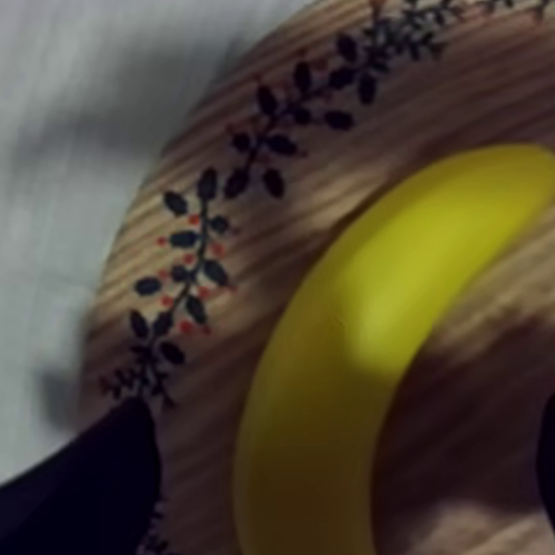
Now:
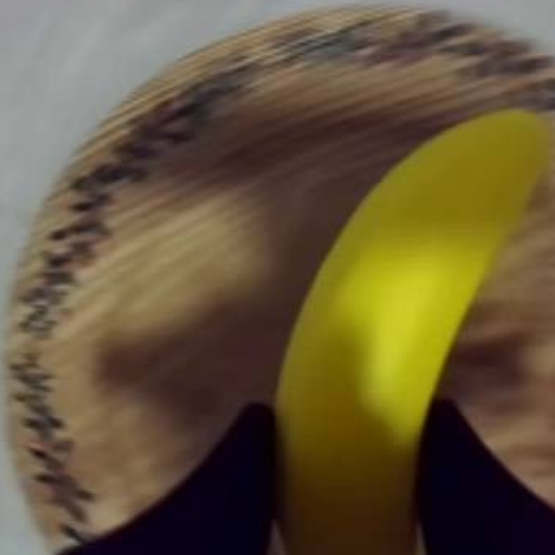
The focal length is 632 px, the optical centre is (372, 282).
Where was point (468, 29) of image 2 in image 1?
out of view
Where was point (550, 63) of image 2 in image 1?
out of view
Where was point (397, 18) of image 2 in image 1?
out of view
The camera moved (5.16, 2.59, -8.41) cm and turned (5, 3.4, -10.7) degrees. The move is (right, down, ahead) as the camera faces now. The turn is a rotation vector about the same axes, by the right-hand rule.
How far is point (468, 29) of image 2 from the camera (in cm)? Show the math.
Match in image 1: out of view, so can't triangulate
Depth ≈ 24.2 cm
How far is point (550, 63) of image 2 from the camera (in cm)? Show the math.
Match in image 1: out of view, so can't triangulate
Depth ≈ 24.2 cm
